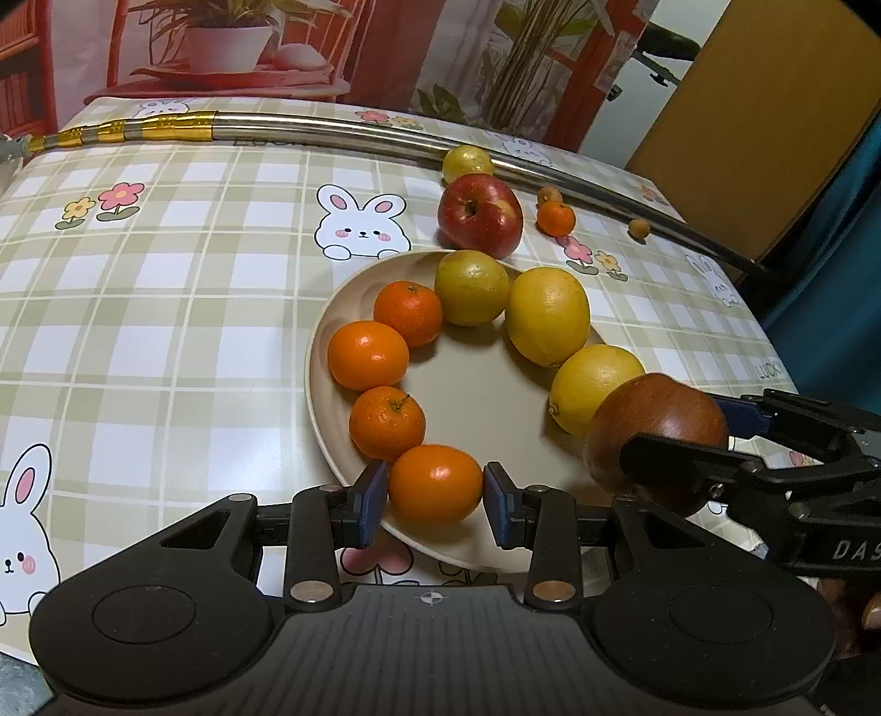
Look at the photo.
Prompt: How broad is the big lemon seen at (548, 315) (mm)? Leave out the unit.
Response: 49

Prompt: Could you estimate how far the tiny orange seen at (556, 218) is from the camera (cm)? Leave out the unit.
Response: 34

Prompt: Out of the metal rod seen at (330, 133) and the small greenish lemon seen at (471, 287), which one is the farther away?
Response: metal rod

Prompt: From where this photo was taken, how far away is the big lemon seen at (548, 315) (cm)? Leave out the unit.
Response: 22

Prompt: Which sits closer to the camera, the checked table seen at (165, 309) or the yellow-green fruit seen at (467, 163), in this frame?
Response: checked table

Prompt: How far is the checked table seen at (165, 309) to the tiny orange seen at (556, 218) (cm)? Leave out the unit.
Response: 31

